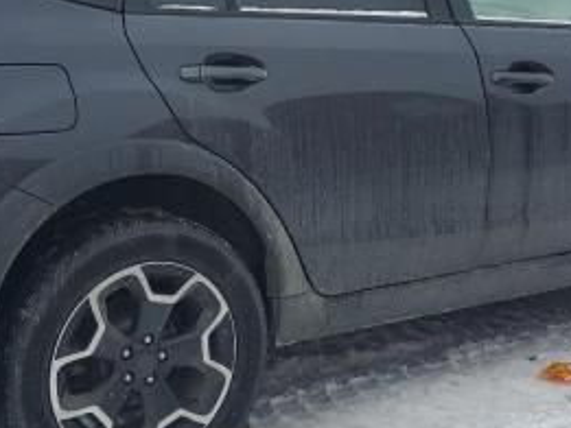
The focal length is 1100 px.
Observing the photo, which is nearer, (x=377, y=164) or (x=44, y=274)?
(x=44, y=274)

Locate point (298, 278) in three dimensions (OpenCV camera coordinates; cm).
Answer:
(4, 18, 314)

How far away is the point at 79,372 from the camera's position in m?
2.83

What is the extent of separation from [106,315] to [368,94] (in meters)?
0.98

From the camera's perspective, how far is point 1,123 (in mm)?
2580

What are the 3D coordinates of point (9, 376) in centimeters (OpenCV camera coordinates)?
(-67, 40, 269)

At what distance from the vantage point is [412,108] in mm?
3239

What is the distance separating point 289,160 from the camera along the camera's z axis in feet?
9.92

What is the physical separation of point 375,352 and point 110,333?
1375mm

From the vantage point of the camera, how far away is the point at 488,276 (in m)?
3.57

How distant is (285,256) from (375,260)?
0.32 meters

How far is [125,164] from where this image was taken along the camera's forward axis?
2.73 meters

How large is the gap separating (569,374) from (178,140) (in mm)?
1736

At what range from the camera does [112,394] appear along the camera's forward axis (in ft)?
9.29

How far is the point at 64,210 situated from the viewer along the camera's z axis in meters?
2.77

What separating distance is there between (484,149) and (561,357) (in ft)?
3.15

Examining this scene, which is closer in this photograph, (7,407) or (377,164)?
(7,407)

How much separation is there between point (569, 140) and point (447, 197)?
1.79 ft

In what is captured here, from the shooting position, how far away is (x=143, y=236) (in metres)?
2.78

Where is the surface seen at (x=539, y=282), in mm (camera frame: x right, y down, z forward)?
(854, 231, 3723)
